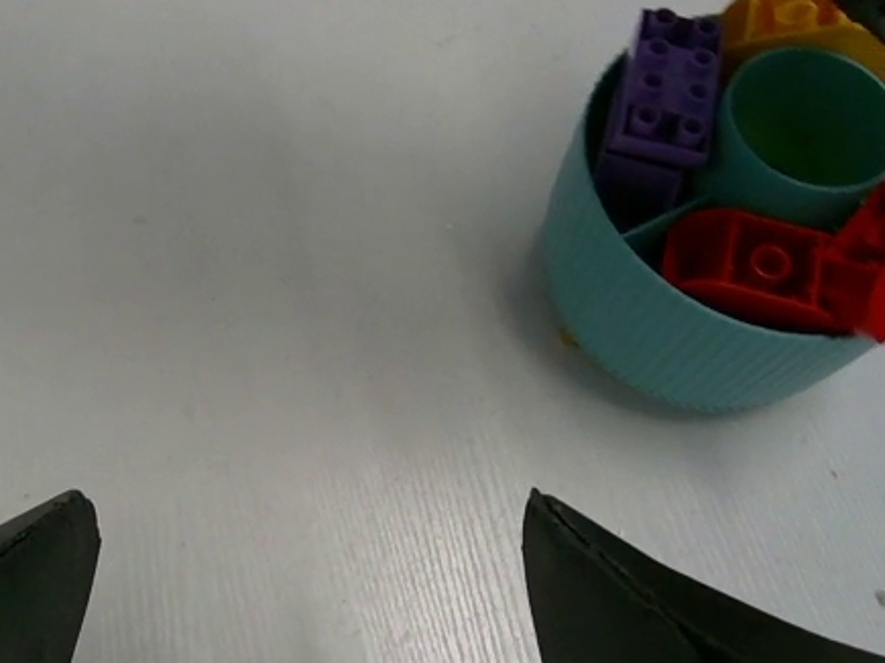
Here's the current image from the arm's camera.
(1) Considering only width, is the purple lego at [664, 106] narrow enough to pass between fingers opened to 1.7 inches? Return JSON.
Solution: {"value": true}
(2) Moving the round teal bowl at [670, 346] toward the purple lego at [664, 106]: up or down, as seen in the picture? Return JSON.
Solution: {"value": "up"}
